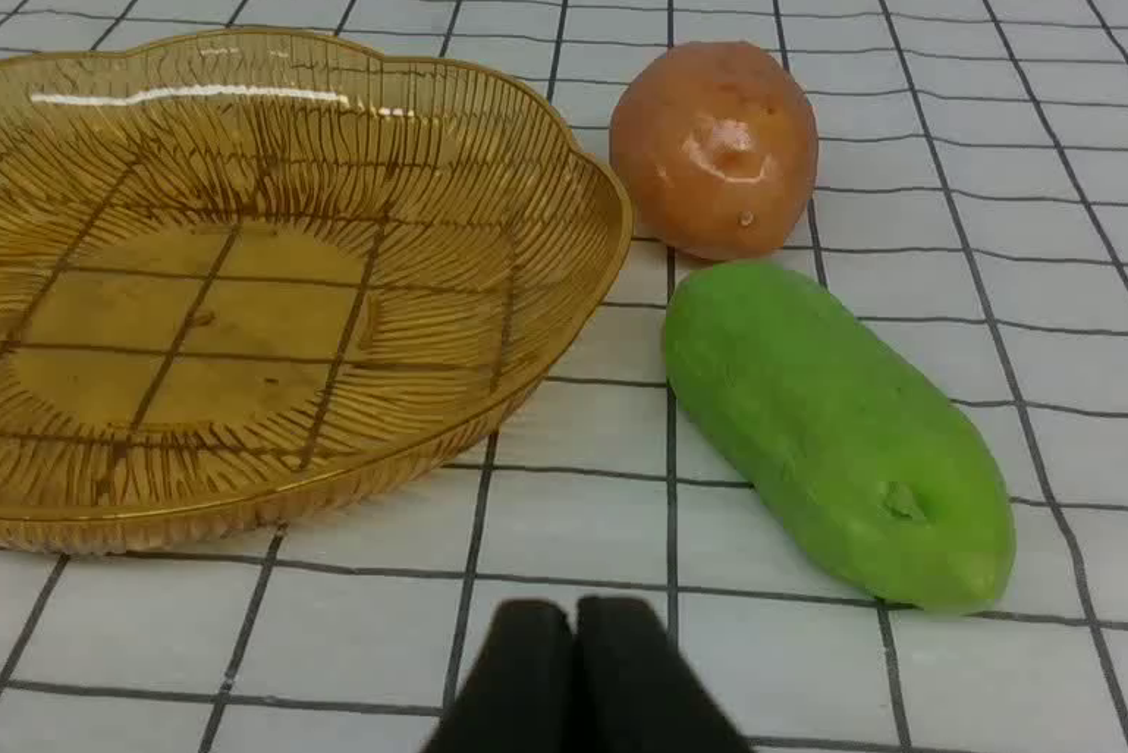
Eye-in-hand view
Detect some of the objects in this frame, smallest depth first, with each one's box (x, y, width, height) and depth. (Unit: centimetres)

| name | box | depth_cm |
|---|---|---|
| green cucumber | [662, 260, 353, 354] | 29.1 |
| reddish brown round vegetable | [609, 41, 209, 220] | 39.6 |

